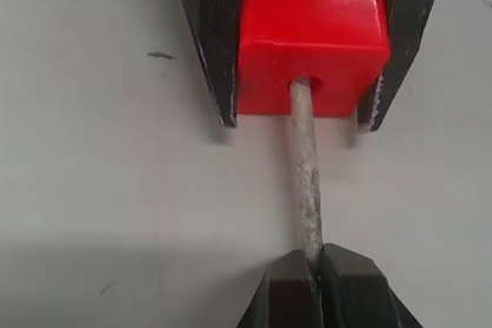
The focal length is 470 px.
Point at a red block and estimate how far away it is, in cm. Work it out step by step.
Position in the image: (314, 14)
Edges: (241, 26), (386, 26)
Span in pixels = 386 - 241 = 145 px
Physical span ≈ 2.8 cm
Depth = focal length × physical span / span in pixels = 470 × 2.8 / 145 = 9.1 cm
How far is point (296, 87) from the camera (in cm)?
10.0
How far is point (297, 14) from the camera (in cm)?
8.8
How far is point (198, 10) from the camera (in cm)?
8.6
